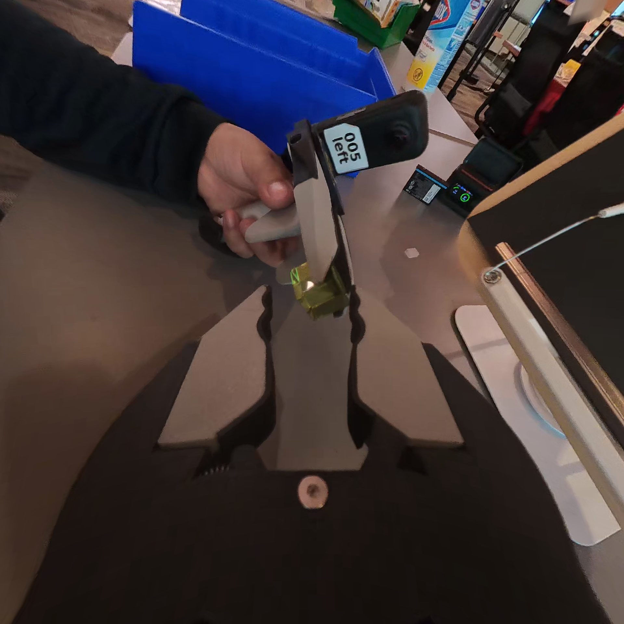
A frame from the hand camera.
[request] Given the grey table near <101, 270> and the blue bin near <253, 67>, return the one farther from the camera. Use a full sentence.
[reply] Between the blue bin near <253, 67> and the grey table near <101, 270>, the one that lies farther from the camera is the blue bin.
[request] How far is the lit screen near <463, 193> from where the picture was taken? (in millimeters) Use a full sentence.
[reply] The lit screen near <463, 193> lies at roughly 413 millimeters from the camera.
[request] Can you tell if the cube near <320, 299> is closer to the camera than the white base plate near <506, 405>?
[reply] yes
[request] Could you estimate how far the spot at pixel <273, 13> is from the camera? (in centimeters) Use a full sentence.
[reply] From where the picture was taken, the spot at pixel <273, 13> is about 37.9 centimeters away.
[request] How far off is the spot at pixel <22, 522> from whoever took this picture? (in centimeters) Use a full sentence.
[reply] The camera sees the spot at pixel <22, 522> at a depth of 13.1 centimeters.
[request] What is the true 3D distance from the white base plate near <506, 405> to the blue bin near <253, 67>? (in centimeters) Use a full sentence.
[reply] Taking depth into account, the white base plate near <506, 405> and the blue bin near <253, 67> are 43.0 centimeters apart.
